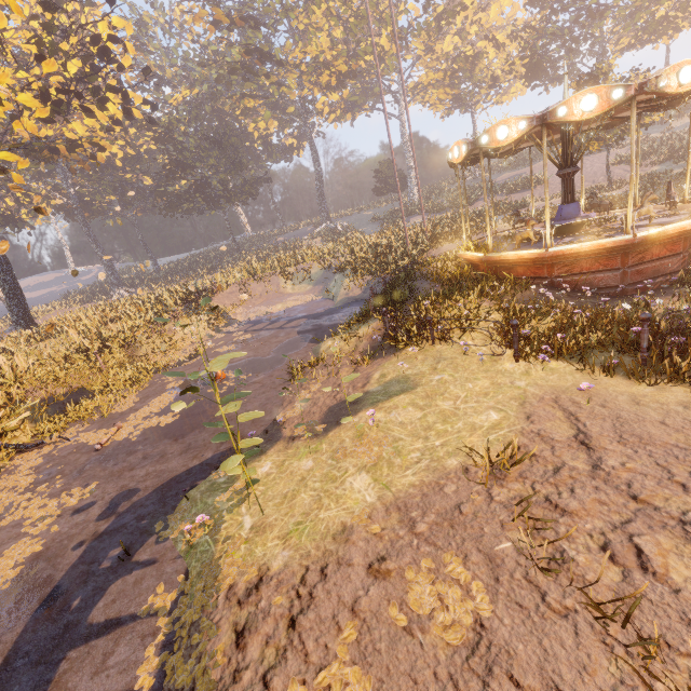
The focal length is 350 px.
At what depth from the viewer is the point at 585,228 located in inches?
500

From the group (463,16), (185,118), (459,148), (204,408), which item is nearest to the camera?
(204,408)

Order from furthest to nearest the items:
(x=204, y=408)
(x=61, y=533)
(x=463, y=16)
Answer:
(x=463, y=16) → (x=204, y=408) → (x=61, y=533)

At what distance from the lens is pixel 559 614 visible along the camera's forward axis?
9.68 ft

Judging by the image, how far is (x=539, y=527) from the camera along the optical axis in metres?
3.72

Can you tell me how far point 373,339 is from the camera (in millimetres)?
11172

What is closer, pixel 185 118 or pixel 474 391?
pixel 474 391

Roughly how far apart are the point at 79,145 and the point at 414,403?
34092 mm

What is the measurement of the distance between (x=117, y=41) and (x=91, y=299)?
35.0 metres

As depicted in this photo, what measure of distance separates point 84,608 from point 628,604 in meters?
6.35

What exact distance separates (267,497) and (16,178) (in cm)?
1561

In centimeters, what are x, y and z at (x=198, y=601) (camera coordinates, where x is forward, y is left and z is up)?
(419, 179, -311)

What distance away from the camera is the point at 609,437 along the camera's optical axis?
15.3ft

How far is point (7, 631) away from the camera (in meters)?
4.66

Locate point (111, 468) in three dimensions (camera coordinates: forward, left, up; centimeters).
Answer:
(807, 546, -286)

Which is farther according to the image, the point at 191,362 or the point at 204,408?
the point at 191,362

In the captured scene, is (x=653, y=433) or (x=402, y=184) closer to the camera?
(x=653, y=433)

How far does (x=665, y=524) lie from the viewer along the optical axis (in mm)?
3439

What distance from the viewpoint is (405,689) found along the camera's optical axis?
2.75 m

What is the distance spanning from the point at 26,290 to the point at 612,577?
10134 centimetres

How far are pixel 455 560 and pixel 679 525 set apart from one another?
2209 mm

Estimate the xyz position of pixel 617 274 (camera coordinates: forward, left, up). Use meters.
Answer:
(10.12, -7.96, 2.07)

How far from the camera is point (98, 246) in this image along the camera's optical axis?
150 feet
